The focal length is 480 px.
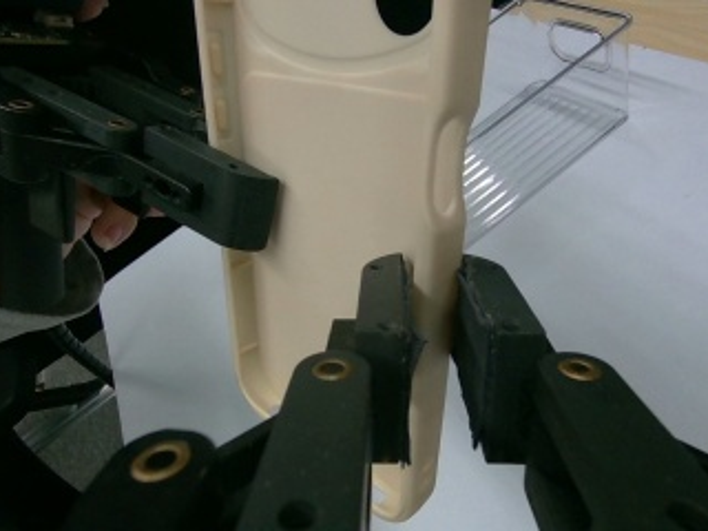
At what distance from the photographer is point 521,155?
34.9cm

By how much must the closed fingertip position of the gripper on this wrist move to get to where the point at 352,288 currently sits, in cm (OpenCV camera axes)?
(-1.7, -0.2, 1.5)

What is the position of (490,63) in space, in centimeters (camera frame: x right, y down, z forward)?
(12.7, -18.9, 43.8)

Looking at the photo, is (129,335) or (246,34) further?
(129,335)

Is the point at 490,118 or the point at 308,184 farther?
the point at 490,118

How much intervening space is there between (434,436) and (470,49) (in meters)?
0.085

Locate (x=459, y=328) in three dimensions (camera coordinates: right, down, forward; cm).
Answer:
(2.0, 1.2, 9.0)

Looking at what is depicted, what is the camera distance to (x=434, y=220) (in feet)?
0.312

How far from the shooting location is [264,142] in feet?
0.444

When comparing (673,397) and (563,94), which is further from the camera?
(563,94)

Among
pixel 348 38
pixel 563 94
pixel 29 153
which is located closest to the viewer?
pixel 348 38

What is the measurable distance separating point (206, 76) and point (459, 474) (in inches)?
8.27

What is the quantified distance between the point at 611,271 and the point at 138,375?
0.347 m

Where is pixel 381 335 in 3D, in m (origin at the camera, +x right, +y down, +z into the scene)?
(0.004, 0.011, 0.073)

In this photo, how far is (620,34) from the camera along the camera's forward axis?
0.928ft

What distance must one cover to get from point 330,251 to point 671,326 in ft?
0.657

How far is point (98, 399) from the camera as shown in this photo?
4.561 ft

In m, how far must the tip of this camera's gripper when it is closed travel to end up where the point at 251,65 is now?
0.078

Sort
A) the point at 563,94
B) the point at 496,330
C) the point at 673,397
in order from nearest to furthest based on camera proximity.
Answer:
the point at 496,330 → the point at 673,397 → the point at 563,94

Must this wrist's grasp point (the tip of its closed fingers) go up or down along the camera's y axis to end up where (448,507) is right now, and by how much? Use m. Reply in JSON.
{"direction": "down", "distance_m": 0.110}

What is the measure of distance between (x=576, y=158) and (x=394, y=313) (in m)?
0.301

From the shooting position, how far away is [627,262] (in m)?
0.263

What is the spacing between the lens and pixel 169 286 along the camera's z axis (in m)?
0.437

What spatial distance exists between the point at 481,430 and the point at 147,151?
0.116 metres

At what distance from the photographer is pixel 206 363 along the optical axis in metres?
0.362

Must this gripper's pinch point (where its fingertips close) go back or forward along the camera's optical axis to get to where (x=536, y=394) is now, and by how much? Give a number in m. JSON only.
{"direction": "back", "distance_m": 0.044}

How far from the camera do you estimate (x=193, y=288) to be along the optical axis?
422mm
